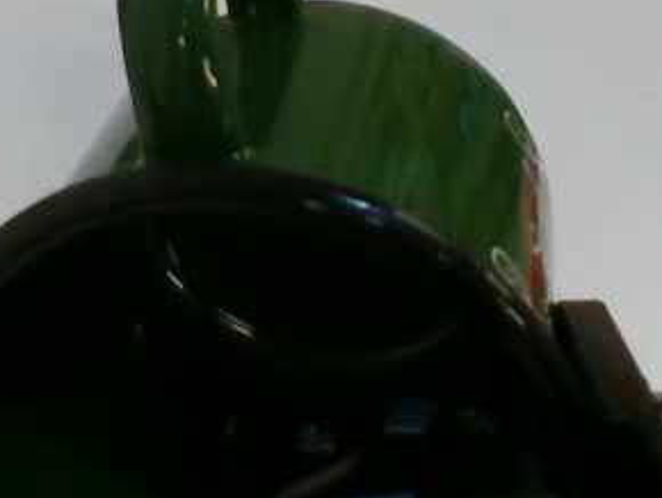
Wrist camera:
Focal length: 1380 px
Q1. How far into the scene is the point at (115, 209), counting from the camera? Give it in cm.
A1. 14.6 cm.

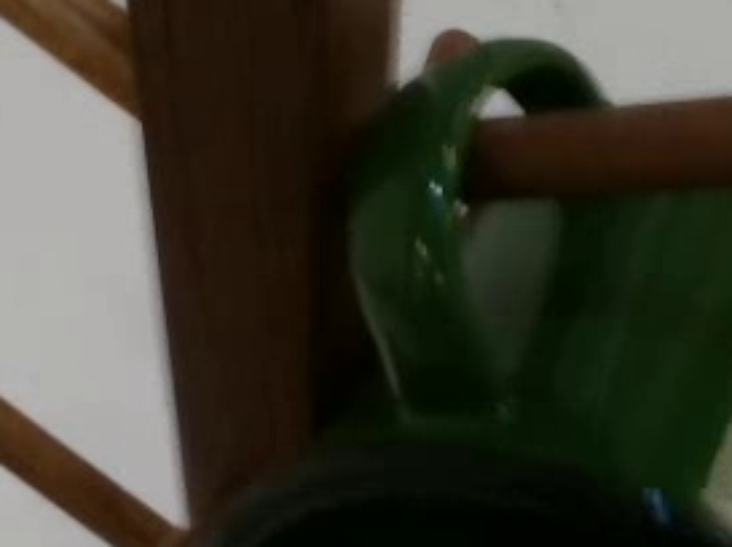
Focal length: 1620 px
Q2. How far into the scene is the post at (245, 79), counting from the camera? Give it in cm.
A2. 18.2 cm.

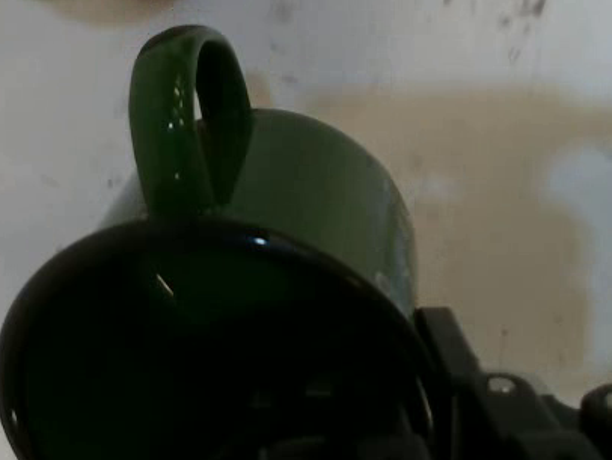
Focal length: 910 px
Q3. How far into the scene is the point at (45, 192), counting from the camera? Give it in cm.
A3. 37.9 cm.

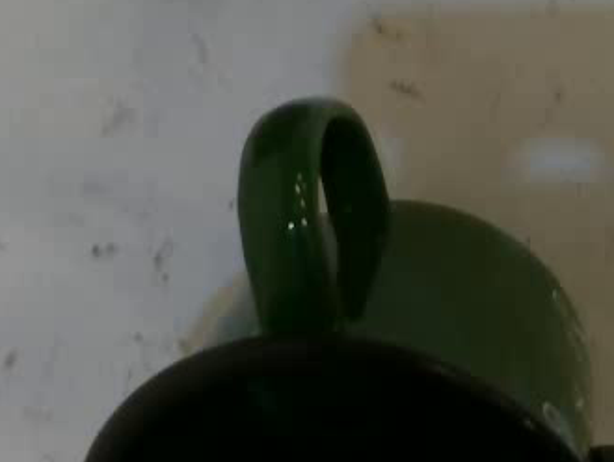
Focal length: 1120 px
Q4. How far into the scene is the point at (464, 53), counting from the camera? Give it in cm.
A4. 24.4 cm.

